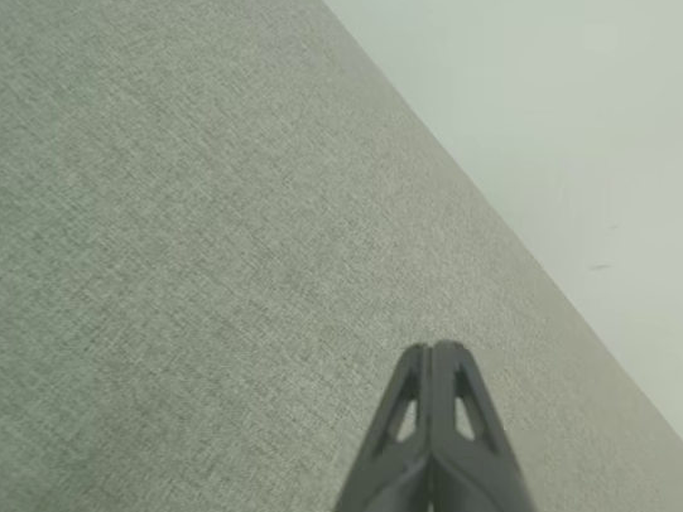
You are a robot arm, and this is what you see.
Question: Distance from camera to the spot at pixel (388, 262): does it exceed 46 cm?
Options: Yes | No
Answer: No

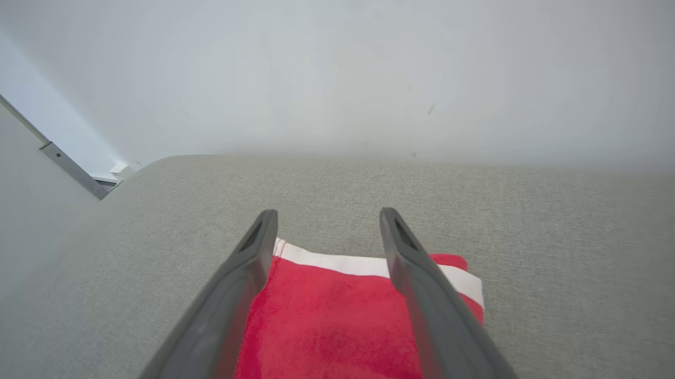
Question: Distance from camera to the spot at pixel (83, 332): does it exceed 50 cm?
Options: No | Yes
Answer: No

